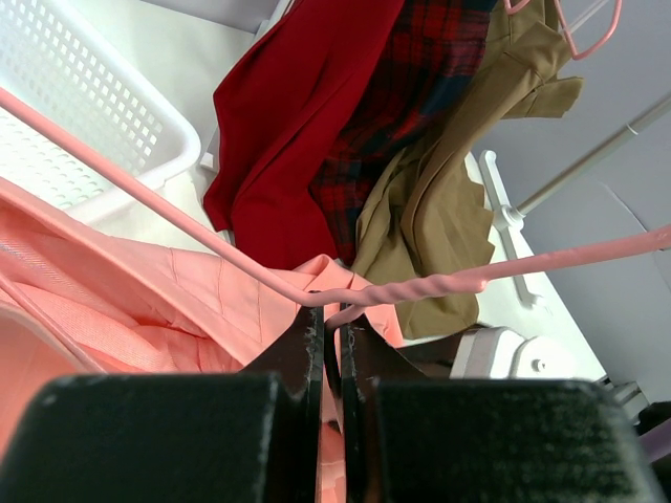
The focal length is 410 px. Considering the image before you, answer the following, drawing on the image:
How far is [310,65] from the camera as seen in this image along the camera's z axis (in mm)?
391

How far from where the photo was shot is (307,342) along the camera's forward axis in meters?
0.099

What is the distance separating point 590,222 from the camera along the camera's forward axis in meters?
0.767

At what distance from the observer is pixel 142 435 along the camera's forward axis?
3.2 centimetres

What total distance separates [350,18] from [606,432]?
0.390 m

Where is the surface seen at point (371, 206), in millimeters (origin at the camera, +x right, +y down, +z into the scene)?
(40, -58, 503)

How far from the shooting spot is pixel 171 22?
586 mm

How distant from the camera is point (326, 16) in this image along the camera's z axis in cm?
36.3

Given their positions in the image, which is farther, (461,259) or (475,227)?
(475,227)

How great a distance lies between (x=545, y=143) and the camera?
816 millimetres

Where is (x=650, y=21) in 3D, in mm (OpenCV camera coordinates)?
(514, -385, 671)

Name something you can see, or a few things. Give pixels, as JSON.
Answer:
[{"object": "hanger", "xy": [419, 285]}]

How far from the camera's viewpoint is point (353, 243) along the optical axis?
19.92 inches

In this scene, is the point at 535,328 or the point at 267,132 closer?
the point at 267,132

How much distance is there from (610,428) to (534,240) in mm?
906

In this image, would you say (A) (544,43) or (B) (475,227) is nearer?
(A) (544,43)

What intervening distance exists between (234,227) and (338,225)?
13.0 centimetres

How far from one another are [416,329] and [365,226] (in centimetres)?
14.6
